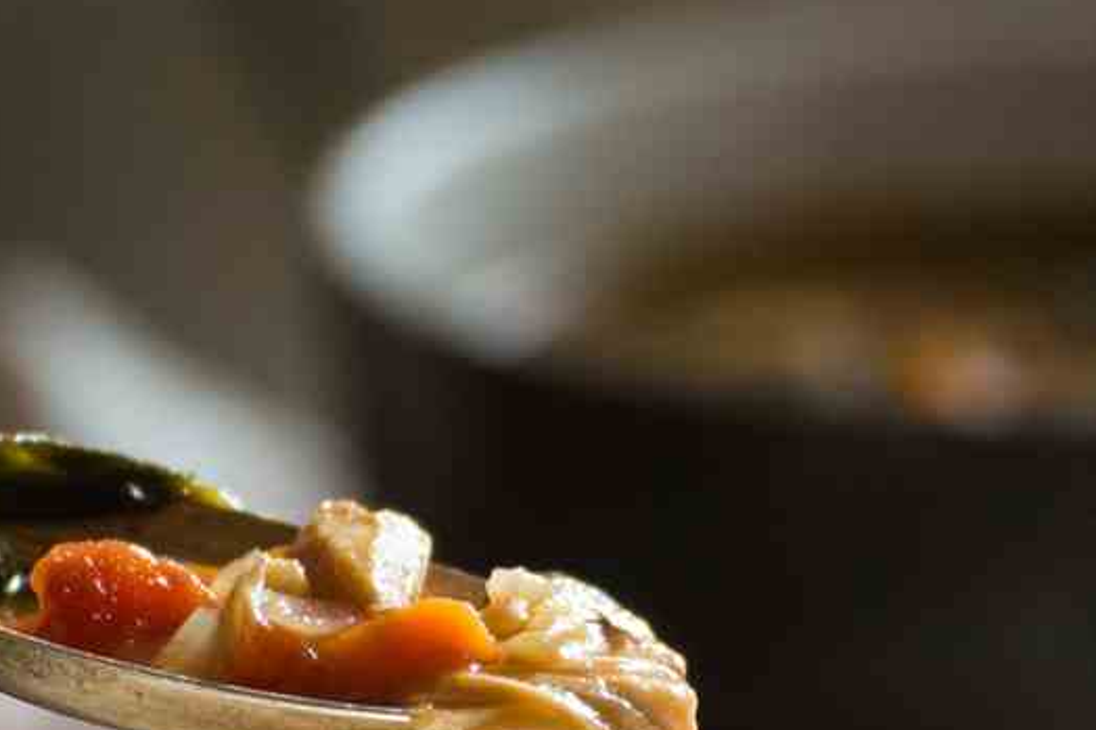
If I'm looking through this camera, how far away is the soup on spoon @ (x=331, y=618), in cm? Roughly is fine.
39
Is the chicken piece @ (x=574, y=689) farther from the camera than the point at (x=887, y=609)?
No
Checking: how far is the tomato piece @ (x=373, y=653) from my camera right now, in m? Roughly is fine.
0.39
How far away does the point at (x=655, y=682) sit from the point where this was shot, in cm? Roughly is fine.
40
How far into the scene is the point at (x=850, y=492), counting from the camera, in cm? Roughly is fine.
53
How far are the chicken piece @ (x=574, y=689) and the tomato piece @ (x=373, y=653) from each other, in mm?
17
